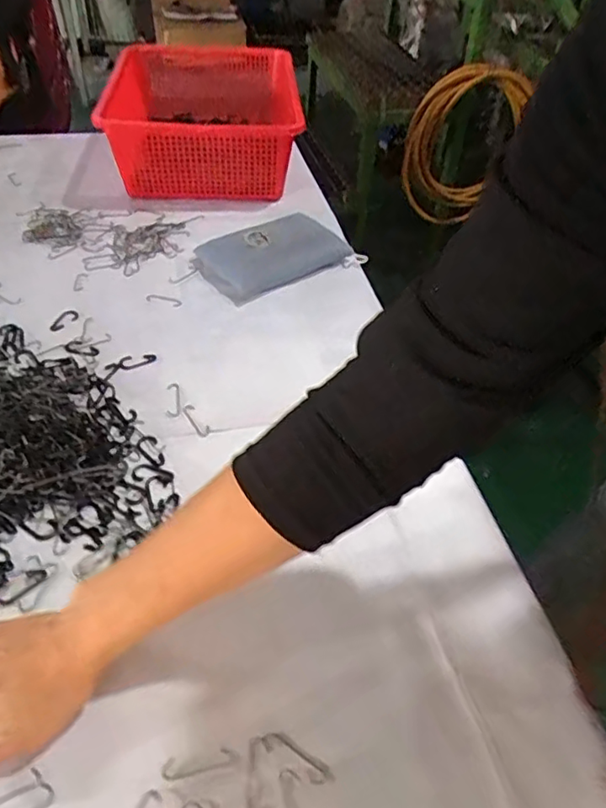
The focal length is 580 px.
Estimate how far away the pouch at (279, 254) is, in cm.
71.5
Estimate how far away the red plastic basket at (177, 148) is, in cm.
89.0
